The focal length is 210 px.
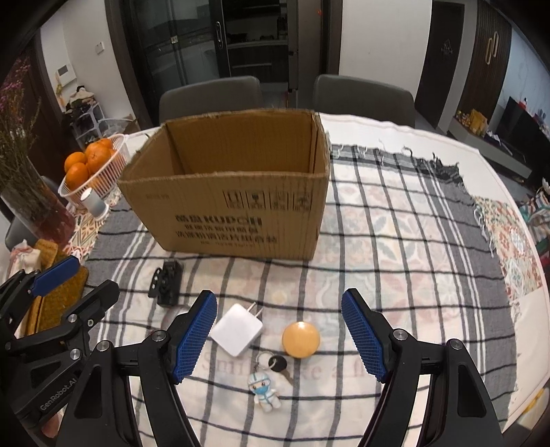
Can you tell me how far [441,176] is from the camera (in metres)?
0.393

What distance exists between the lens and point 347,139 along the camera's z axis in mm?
465

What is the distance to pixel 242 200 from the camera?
0.634 ft

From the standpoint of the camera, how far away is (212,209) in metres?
0.207

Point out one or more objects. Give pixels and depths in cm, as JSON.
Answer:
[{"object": "open cardboard box", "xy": [234, 206], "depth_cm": 20.0}, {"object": "white plug adapter", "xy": [237, 328], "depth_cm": 22.3}, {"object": "doll charm", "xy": [265, 384], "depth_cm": 18.7}, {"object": "black clip", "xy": [167, 282], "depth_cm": 24.8}, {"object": "orange lid", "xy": [301, 339], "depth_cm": 20.0}]

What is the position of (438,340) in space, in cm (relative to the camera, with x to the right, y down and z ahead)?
(22.7, 14.7, 20.9)

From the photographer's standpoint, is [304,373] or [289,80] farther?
[289,80]

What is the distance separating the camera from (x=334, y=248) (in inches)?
11.84

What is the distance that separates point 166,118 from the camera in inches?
22.64

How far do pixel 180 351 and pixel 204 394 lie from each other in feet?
0.669

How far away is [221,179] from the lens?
171mm

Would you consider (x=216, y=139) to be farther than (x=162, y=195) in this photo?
Yes

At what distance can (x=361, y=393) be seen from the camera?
0.619 feet

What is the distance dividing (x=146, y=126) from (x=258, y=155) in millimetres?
1732

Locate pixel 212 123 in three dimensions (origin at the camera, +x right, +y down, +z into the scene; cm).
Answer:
(-9.5, -16.4, 26.5)

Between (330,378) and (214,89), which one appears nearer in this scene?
(330,378)

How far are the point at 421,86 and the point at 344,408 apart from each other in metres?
3.787

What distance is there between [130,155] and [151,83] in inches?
49.61
